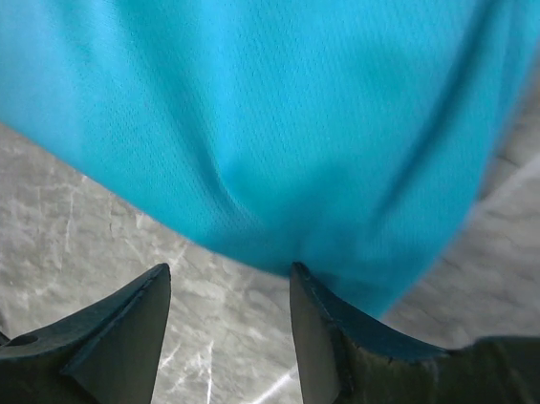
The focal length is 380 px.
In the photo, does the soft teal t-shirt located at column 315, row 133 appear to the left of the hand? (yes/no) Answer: no
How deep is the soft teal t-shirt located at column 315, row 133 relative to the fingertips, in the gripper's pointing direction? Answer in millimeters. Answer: 20mm
